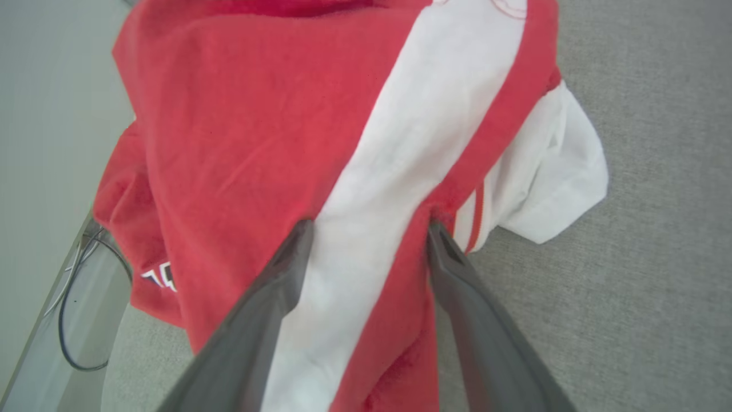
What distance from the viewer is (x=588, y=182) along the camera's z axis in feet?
0.383

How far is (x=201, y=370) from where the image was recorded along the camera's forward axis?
0.054 metres

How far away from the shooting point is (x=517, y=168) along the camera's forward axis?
0.389 feet

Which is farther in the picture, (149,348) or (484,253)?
(149,348)

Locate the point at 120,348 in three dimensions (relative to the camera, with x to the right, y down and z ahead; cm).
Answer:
(-18.4, 11.4, 20.2)

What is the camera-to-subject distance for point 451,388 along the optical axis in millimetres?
123

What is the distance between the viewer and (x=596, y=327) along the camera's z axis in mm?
114

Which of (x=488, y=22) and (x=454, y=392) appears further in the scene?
(x=454, y=392)

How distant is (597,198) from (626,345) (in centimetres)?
6.1

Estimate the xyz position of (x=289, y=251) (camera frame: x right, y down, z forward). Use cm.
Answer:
(-2.4, 1.7, 8.8)

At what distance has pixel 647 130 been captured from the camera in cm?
13.2

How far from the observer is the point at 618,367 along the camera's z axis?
0.108 m

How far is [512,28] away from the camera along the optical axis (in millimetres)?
100

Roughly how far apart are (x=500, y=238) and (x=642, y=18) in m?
0.164

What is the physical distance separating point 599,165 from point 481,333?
0.326 feet

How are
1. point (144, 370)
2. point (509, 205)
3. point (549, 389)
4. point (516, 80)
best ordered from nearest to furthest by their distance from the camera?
point (549, 389) → point (516, 80) → point (509, 205) → point (144, 370)

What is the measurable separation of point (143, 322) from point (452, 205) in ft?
0.770

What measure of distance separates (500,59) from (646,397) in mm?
143

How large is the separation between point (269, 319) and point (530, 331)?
113mm

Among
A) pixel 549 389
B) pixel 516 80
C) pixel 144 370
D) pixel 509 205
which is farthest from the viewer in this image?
pixel 144 370

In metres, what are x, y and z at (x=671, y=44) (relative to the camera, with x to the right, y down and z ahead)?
(0.171, -0.086, 0.145)

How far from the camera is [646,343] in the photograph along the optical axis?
0.107 m

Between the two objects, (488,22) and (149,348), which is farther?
(149,348)
